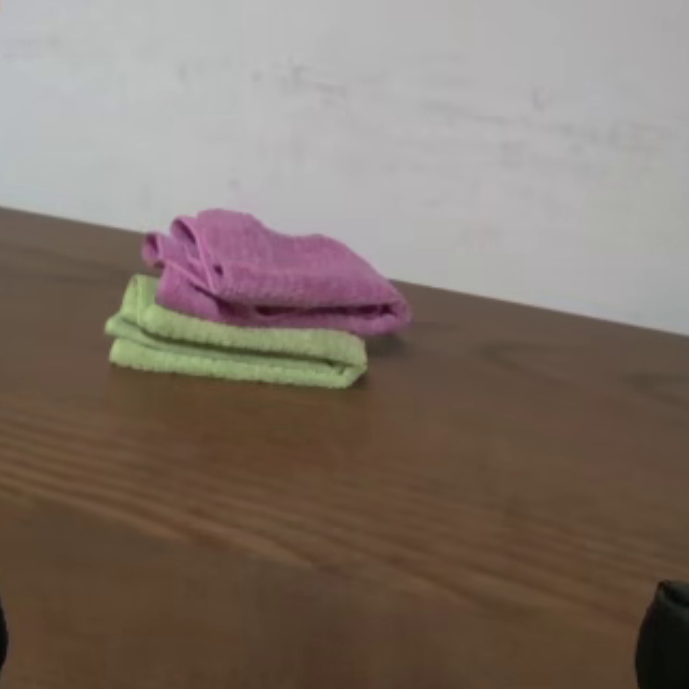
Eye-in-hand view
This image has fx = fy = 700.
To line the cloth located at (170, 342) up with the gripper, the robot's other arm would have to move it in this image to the right.
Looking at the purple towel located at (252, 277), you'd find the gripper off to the right in this shot.
